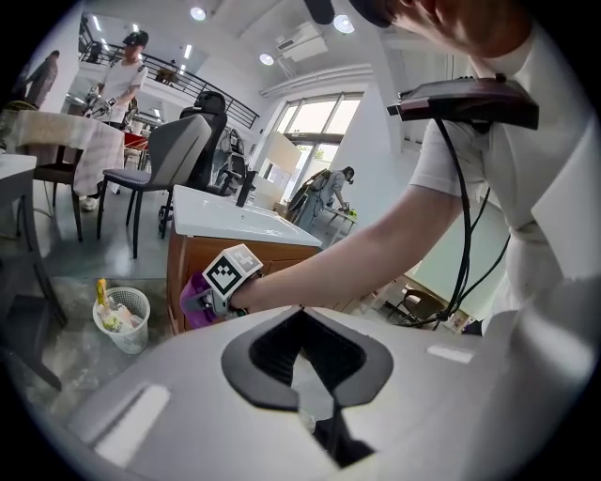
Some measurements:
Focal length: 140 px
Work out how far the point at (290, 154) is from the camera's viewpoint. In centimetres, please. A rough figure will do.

331 centimetres

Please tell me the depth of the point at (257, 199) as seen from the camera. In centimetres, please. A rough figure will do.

331 centimetres

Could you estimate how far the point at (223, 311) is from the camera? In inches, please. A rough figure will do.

9 inches

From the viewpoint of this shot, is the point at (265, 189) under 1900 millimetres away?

no

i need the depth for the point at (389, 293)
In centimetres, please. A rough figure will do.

212 centimetres

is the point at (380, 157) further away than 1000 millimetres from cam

yes

